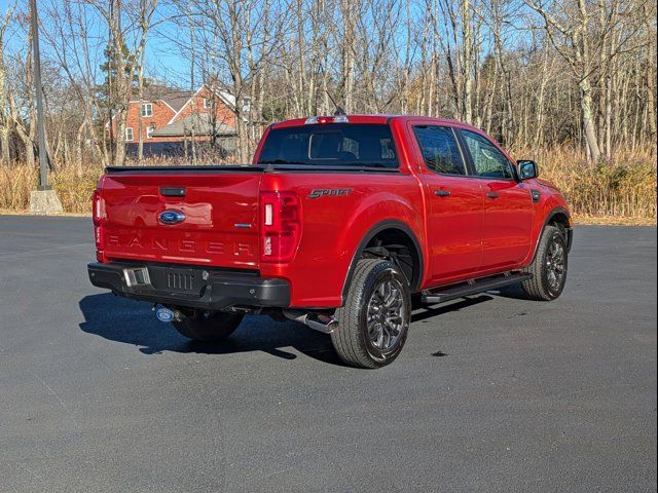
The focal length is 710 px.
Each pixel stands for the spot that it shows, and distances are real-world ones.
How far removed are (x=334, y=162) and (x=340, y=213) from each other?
1.50 m

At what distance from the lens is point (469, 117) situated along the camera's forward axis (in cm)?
2016

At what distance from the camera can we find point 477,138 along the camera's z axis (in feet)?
23.6

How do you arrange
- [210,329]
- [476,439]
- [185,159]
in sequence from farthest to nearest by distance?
[185,159], [210,329], [476,439]

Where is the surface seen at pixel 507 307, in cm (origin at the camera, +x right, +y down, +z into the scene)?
(194, 66, 767)

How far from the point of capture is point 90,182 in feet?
73.6

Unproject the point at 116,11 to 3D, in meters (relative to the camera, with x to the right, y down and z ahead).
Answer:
(-6.88, -7.61, 22.91)

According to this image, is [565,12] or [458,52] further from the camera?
[458,52]

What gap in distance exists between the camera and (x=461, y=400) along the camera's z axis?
15.5 feet

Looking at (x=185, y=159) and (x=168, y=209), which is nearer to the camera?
(x=168, y=209)

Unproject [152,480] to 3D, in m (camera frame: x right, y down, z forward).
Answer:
(-0.92, 1.22, 3.68)

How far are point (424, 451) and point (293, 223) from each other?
172 centimetres

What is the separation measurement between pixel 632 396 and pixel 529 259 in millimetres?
3031

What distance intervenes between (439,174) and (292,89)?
1668 centimetres

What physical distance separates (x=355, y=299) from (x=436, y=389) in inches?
34.8

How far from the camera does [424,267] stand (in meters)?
6.05

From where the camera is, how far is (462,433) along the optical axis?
4.14 metres

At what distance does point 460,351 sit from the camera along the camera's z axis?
19.3 feet

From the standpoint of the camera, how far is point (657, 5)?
1.79 meters

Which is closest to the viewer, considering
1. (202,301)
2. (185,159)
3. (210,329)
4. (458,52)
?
(202,301)

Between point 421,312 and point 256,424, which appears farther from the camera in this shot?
point 421,312

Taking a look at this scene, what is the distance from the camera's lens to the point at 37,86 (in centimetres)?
2136

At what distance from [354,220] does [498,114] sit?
31771 millimetres
